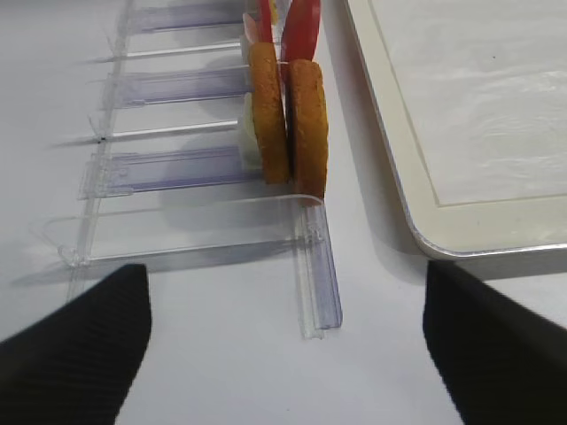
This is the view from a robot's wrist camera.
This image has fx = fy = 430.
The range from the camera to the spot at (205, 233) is 321mm.
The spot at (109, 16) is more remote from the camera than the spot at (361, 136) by 111mm.
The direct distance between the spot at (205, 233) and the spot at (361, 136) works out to 153mm.
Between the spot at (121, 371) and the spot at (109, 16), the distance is 468mm.
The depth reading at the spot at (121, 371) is 103mm.
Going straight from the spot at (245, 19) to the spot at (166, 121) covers 113mm.
